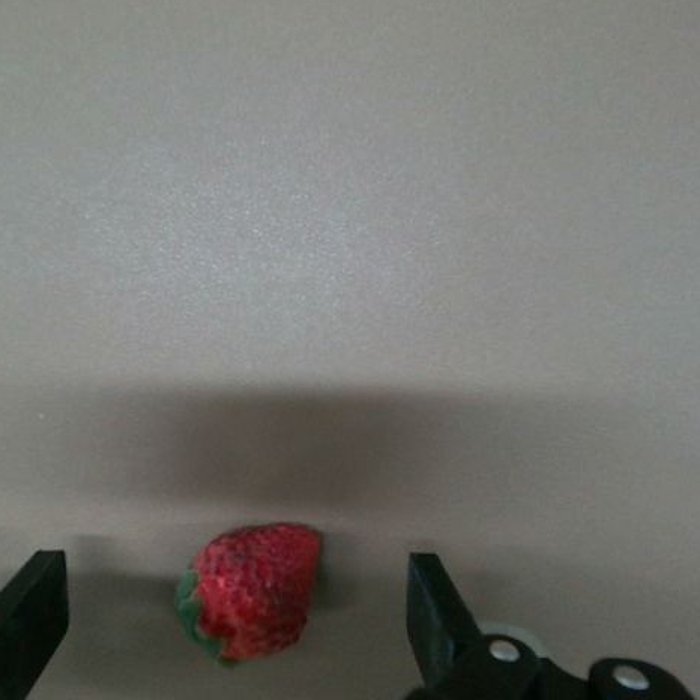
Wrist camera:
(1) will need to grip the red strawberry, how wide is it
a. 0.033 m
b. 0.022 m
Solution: a
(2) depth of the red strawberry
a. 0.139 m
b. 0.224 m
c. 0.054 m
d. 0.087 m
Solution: a
